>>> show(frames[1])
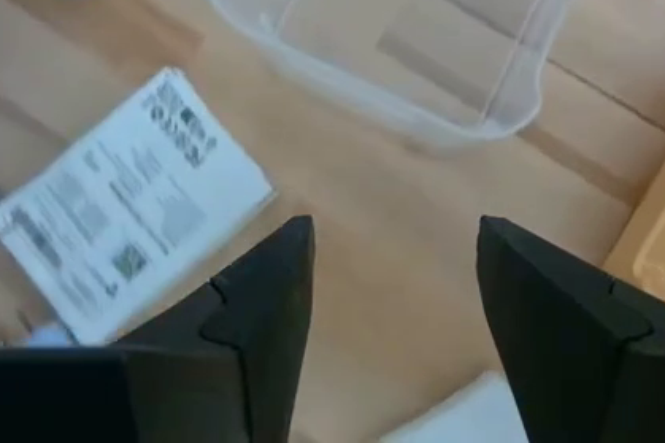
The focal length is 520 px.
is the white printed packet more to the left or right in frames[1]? left
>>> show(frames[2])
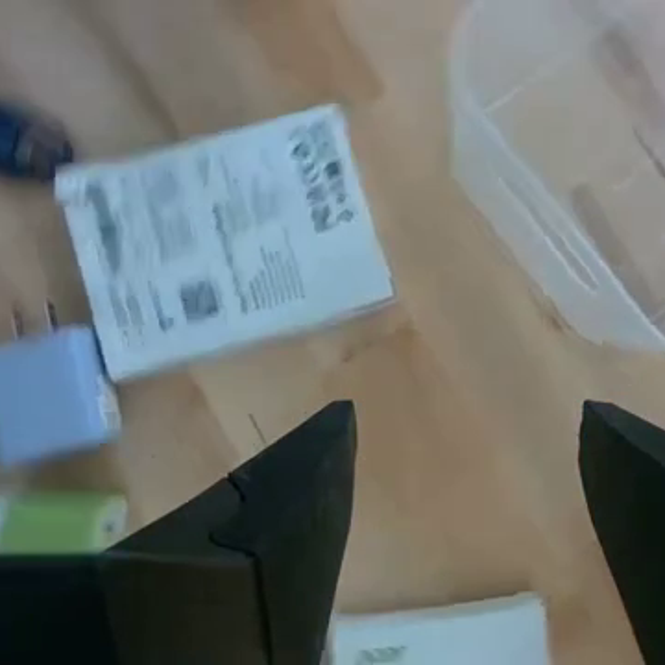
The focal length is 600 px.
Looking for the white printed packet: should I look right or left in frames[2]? left
